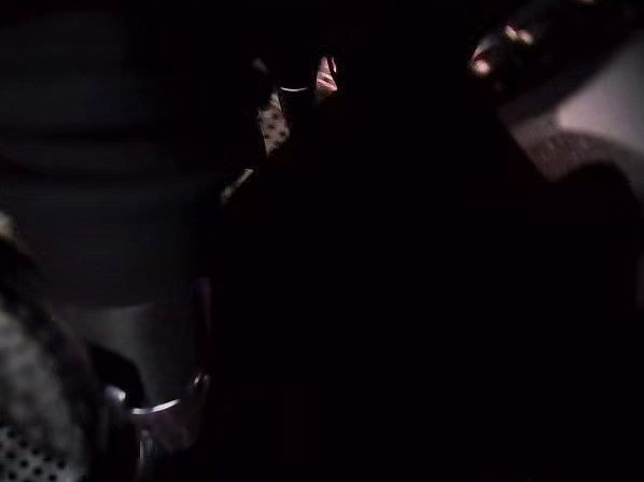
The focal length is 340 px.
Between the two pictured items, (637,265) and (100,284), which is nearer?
(100,284)

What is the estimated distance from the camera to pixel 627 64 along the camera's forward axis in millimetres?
99

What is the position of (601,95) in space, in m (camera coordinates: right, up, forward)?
(0.079, 0.041, 0.099)

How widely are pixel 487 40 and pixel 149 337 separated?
124 mm

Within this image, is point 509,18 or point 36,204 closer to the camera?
point 36,204

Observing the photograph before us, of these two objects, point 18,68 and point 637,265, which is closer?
point 18,68

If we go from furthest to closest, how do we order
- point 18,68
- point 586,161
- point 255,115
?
point 586,161 > point 255,115 > point 18,68

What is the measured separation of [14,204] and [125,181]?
0.021 m

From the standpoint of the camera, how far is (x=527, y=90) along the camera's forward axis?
0.339ft

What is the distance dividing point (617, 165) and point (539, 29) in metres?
0.046

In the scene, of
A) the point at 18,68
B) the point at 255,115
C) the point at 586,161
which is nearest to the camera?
the point at 18,68

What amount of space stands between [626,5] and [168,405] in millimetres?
171

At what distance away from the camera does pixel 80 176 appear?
0.059 m

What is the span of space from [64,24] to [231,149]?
1.22 inches

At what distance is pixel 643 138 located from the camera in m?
0.097

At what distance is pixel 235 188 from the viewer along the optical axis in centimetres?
10.3

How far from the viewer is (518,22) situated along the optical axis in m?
0.104

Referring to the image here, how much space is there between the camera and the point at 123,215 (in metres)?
0.064

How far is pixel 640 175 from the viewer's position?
0.097m

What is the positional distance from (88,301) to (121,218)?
22mm

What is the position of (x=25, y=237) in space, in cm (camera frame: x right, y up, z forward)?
(-5.9, 0.1, 6.6)

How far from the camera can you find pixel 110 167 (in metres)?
0.059

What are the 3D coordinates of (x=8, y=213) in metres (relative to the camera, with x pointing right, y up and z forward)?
(-0.059, 0.005, 0.063)
